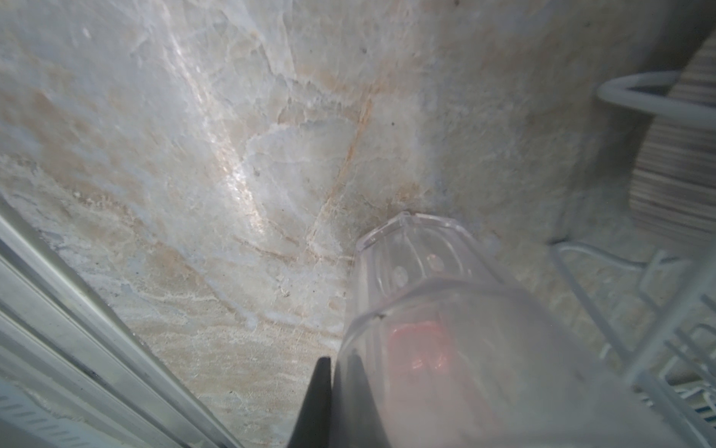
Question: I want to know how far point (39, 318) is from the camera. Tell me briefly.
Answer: The range from the camera to point (39, 318) is 128 millimeters.

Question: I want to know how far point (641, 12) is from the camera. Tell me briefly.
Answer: The range from the camera to point (641, 12) is 96 millimeters.

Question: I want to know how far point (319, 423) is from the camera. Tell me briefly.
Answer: The range from the camera to point (319, 423) is 63 millimeters.

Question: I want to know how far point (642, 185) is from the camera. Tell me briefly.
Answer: The range from the camera to point (642, 185) is 95 millimeters.

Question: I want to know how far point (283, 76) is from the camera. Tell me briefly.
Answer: The range from the camera to point (283, 76) is 89 millimeters.

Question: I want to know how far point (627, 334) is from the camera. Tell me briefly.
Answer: The range from the camera to point (627, 334) is 208 millimeters.

